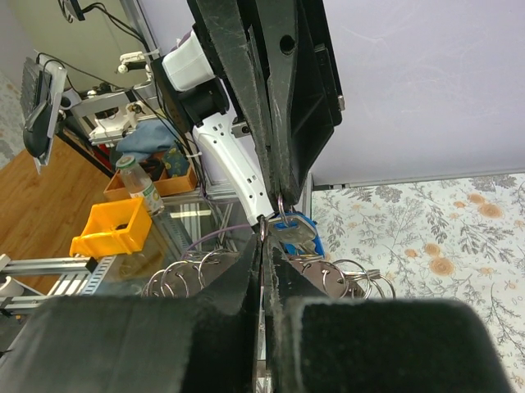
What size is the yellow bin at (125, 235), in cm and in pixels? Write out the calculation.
Real span ≈ 16.9 cm
Edges: (83, 231), (151, 223)
Apparent span = √((151 - 83)² + (231 - 223)²) = 68 px
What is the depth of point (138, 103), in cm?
126.9
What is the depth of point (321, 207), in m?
0.750
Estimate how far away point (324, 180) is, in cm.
86.6
